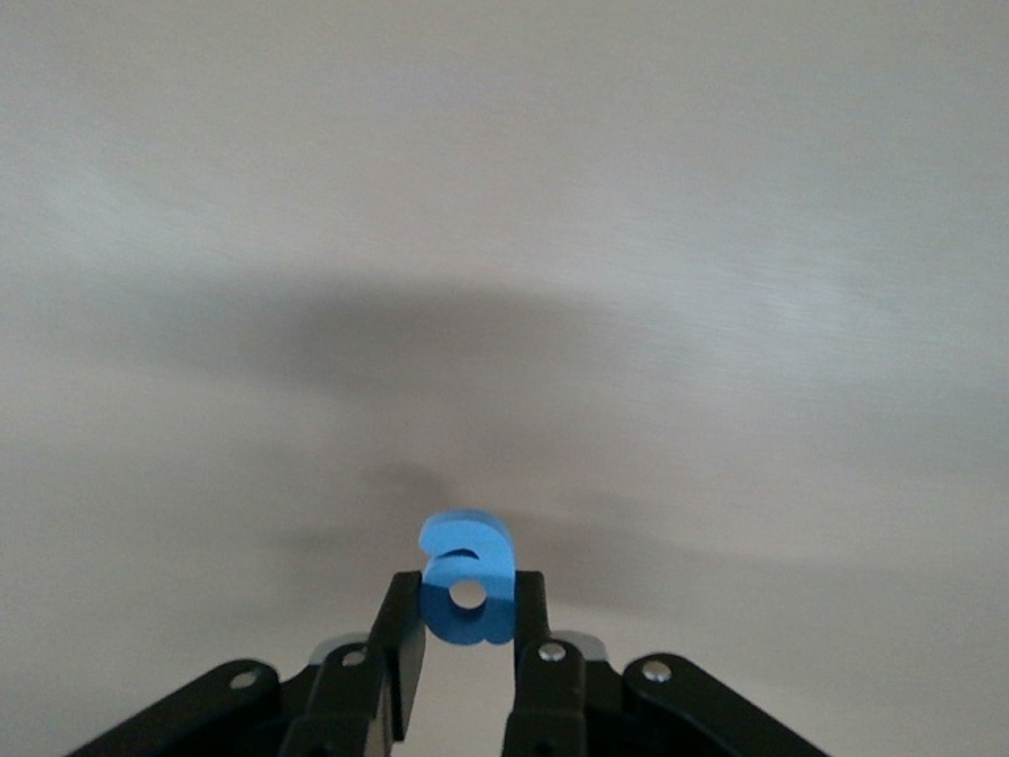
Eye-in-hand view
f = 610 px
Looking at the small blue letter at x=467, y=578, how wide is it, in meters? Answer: About 0.021 m.
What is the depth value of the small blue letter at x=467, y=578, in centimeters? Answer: About 13.9 cm.
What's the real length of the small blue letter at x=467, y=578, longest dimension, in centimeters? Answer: About 3.2 cm.
